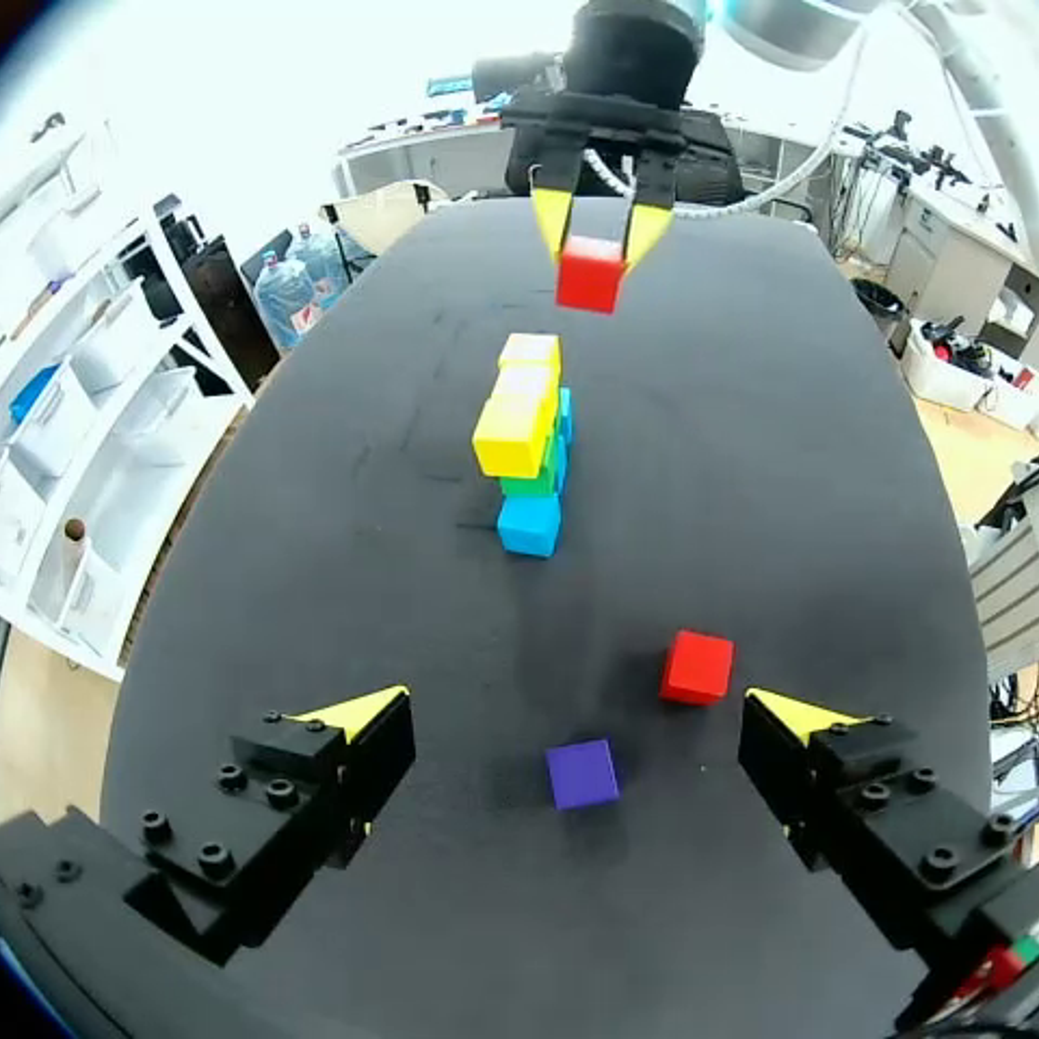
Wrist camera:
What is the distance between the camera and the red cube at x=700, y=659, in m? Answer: About 0.218 m.
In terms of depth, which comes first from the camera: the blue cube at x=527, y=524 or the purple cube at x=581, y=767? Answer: The purple cube.
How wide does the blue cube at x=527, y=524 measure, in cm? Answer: Best guess: 3.6 cm.
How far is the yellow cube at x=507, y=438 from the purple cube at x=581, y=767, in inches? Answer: About 6.4 in apart.
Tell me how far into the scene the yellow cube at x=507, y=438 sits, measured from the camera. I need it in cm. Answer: Roughly 21.9 cm from the viewpoint.
